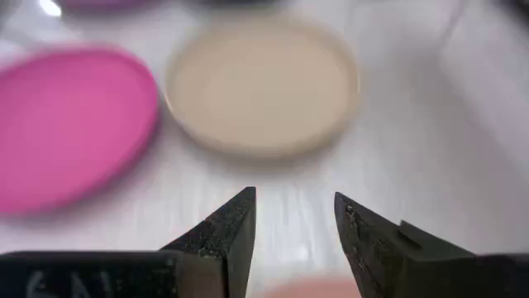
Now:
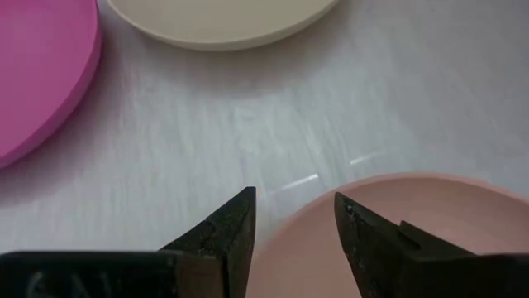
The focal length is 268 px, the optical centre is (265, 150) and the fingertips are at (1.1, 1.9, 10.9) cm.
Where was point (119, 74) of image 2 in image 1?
[159, 151]
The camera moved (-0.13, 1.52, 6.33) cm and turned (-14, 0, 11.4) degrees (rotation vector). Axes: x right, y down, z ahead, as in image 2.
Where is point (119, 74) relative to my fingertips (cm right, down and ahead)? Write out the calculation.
Match in image 1: (159, 151)
Lens distortion: small
With the camera's turn undone = (159, 151) rotated by (14, 0, -11.4) degrees = (153, 106)
Parallax in x = 153 - 119 = 34 px
Pixels from centre = 153 - 265 = -112 px
Depth = (focal length · move right - pixels from centre · move ahead) / parallax = (268 · (-0.13) - (-112) · 6.33) / 34 = (-34.84 - (-708.96)) / 34 = 674.12 / 34 = 19.8 cm
Right of the camera = (x - centre x) · depth / focal length = (119 - 265) · 19.8 / 268 = -10.8 cm
Down from the camera = (y - centre y) · depth / focal length = (74 - 150) · 19.8 / 268 = -5.6 cm
Offset = (right, down, depth) - fingertips = (-10.8, -5.6, 19.8) - (1.1, 1.9, 10.9) = (-11.9, -7.5, 8.9) cm
Between the fingers? no
